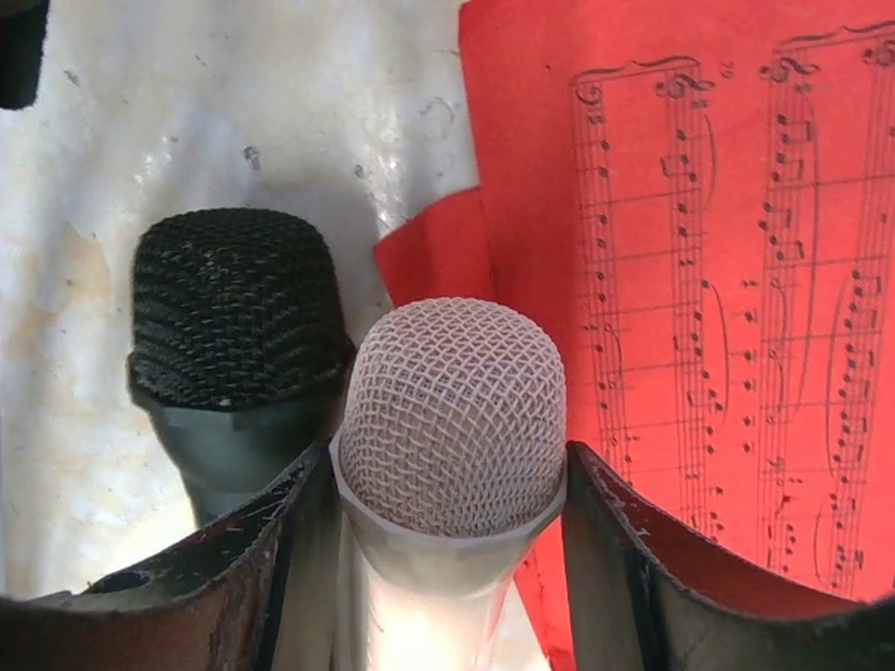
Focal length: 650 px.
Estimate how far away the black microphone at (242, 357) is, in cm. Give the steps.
True span: about 4.4 cm
Endpoints: (130, 385), (344, 332)
Apparent span = sqrt((344 - 130)^2 + (385 - 332)^2) = 220 px
Distance from the camera = focal length * true span / apparent span = 650 * 4.4 / 220 = 13.0 cm
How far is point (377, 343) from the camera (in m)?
0.127
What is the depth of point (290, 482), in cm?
11.3
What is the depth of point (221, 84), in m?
0.148
